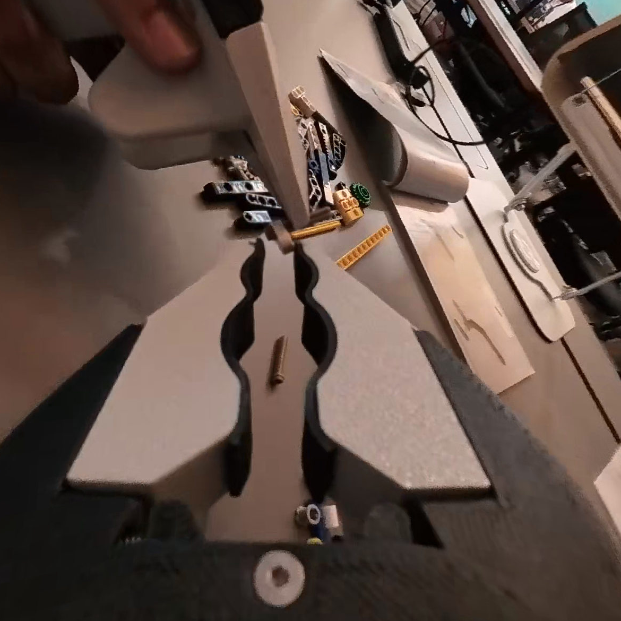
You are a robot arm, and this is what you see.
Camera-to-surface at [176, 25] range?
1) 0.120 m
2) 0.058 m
1) 0.120 m
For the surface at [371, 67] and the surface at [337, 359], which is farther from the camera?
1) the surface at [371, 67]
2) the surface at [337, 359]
1) the surface at [371, 67]
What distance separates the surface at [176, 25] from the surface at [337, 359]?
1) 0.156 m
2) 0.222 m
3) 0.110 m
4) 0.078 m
3) 0.110 m
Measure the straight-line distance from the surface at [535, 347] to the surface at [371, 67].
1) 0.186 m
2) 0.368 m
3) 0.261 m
2) 0.368 m
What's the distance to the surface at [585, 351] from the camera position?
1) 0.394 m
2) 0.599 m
2) 0.599 m
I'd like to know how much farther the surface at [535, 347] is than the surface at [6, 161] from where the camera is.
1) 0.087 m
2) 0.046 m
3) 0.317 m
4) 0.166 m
3) 0.317 m
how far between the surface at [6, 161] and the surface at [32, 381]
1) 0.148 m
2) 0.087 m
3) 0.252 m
2) 0.087 m
